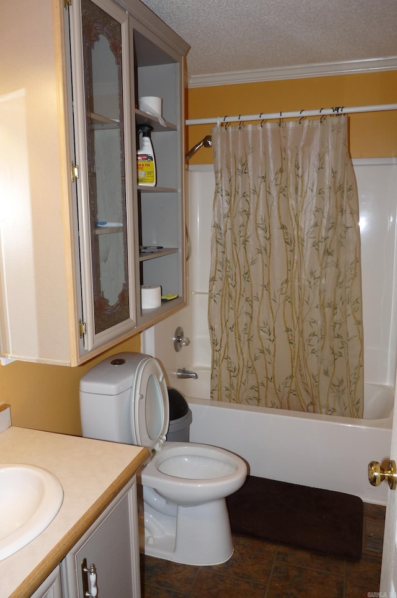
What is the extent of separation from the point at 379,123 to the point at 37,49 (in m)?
2.11

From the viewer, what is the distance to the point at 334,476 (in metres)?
2.51

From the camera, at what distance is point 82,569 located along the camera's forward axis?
1.21 meters

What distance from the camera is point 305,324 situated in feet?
8.74

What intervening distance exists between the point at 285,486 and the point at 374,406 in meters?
0.84

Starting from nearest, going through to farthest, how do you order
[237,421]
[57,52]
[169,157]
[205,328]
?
[57,52] → [169,157] → [237,421] → [205,328]

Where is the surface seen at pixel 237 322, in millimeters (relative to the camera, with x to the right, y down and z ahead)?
(228, 141, 2766)

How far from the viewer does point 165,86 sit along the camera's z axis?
7.13ft

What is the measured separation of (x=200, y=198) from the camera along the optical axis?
10.8 feet

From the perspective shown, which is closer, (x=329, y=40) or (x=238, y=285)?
(x=329, y=40)

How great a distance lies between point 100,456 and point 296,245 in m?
1.64

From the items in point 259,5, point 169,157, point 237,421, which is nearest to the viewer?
point 259,5

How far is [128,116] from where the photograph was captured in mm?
1676

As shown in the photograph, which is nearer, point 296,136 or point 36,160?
point 36,160

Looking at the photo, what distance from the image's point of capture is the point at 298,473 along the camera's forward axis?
8.45 feet

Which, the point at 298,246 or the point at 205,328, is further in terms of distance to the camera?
the point at 205,328

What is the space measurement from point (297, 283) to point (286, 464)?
100 cm

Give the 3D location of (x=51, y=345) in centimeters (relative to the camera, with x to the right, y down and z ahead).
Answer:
(-46, 15, 147)

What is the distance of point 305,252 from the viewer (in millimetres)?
2596

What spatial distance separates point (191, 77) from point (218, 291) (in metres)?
1.36

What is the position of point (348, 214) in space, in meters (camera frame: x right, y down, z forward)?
(0.80, -0.45, 2.52)

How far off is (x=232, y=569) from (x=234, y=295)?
54.8 inches

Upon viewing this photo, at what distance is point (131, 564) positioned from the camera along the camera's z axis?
150cm
